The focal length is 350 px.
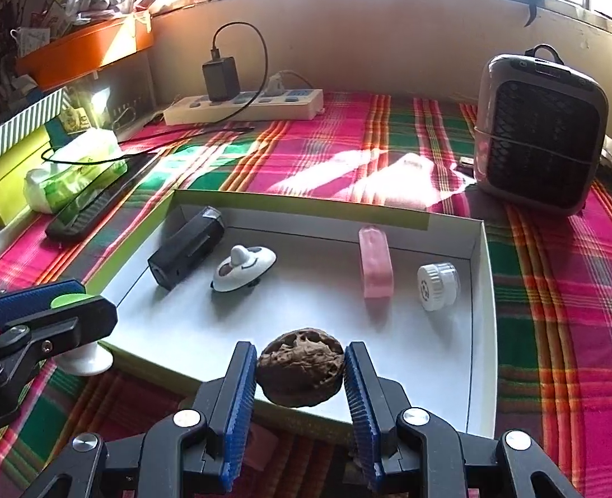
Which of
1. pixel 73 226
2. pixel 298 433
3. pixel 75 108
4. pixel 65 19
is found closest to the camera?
pixel 298 433

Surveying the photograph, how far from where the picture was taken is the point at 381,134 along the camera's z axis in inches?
15.72

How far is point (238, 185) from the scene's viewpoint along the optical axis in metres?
0.329

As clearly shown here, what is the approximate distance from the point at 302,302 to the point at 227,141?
0.942 ft

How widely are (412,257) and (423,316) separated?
0.167 feet

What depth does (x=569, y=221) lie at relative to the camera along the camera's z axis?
0.253 meters

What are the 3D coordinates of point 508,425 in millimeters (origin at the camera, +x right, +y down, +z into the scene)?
(106, 89, 139)

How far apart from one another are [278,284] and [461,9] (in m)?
0.499

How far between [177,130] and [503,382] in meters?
0.520

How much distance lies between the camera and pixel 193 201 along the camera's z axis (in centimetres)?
27.2

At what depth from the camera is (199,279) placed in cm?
23.6

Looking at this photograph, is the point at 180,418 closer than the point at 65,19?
Yes

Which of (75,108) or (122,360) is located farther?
(75,108)

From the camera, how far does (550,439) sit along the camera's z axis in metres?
0.127

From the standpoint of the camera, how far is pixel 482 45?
1.377 feet

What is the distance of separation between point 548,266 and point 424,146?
0.678 ft

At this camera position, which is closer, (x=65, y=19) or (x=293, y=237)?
(x=293, y=237)

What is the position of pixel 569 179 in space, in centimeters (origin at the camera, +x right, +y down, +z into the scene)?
(21.9, -6.1, 22.2)

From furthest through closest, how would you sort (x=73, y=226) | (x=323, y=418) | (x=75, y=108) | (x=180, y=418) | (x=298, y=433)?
(x=75, y=108) > (x=73, y=226) > (x=298, y=433) > (x=323, y=418) > (x=180, y=418)

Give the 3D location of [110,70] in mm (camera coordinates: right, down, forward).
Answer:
(-337, -317, 473)

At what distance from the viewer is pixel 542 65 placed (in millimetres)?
194

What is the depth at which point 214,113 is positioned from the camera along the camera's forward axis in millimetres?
478

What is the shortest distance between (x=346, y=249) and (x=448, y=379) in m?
0.116
